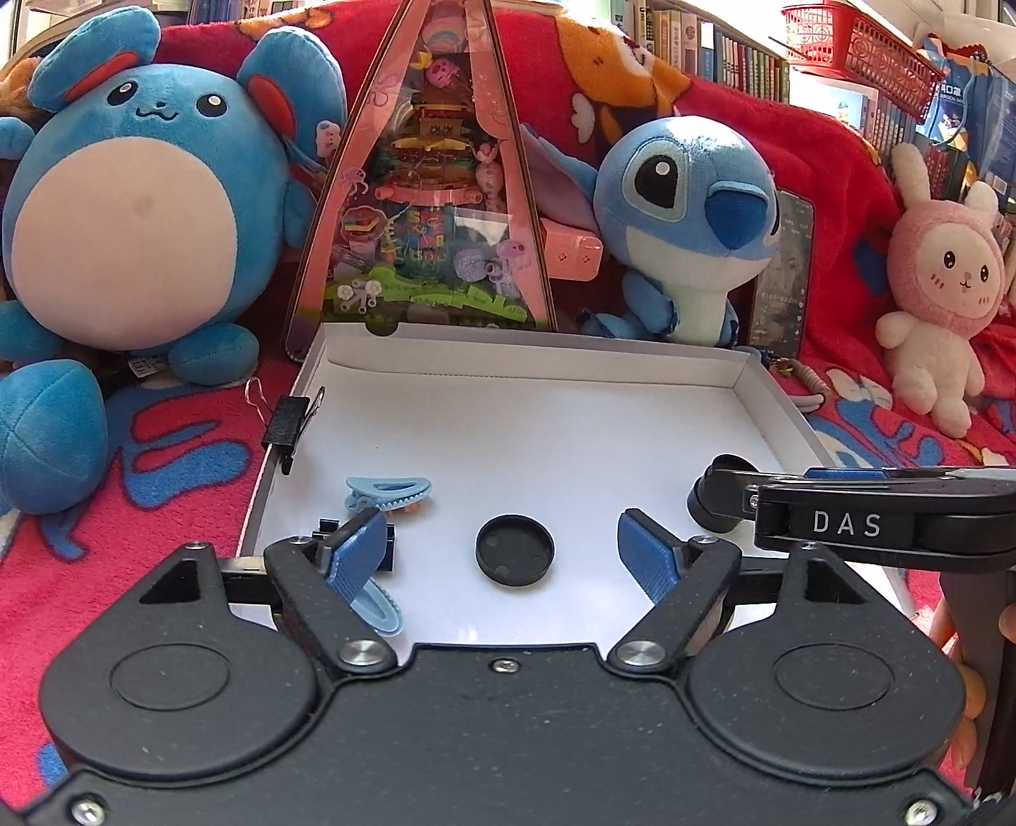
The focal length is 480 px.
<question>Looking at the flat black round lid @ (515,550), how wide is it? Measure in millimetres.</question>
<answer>35</answer>
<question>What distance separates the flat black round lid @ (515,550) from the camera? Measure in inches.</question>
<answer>7.8</answer>
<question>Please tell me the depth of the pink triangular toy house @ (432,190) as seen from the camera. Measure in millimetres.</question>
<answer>253</answer>
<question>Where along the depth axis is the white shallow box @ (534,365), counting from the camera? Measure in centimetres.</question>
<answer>29.8</answer>
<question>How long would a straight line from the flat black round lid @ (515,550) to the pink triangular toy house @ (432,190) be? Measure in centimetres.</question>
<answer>19.9</answer>
